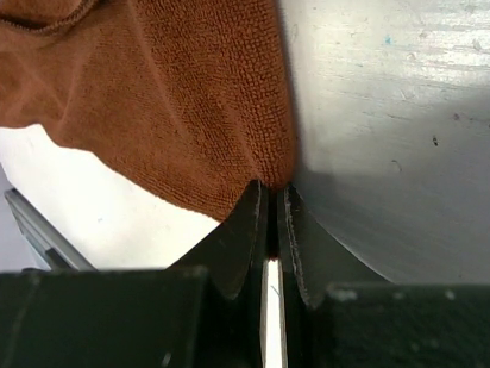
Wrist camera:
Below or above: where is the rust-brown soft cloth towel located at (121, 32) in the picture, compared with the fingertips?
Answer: above
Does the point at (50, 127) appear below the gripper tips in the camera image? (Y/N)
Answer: N
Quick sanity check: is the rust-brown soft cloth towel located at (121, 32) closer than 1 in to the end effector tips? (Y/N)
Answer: N
